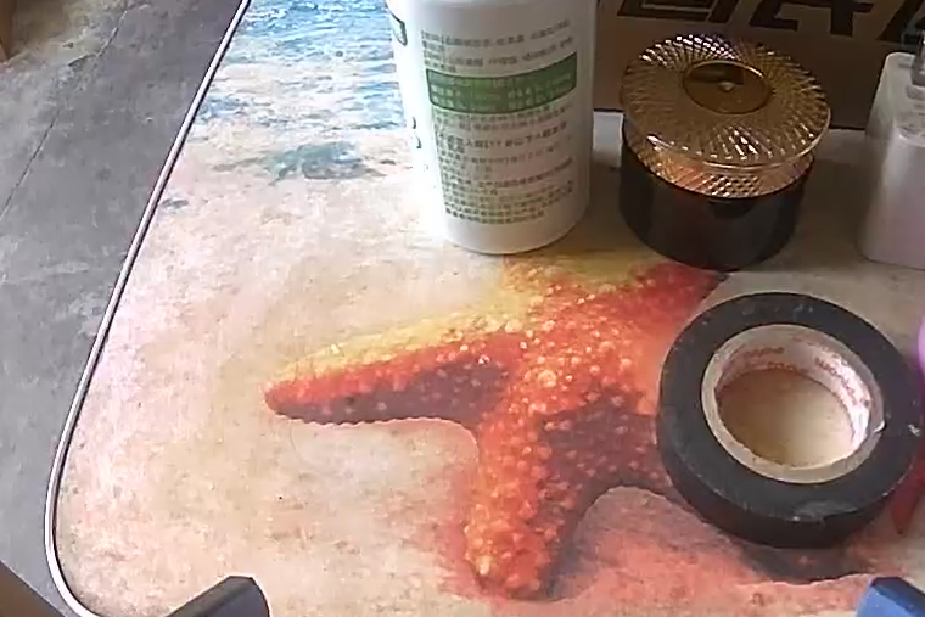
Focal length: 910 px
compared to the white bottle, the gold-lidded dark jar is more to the right in this shot.
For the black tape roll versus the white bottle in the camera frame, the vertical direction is down.
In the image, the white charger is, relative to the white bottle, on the right.
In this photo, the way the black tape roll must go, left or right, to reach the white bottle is left.
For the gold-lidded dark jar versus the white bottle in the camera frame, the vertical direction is down.
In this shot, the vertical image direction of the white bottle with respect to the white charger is up.
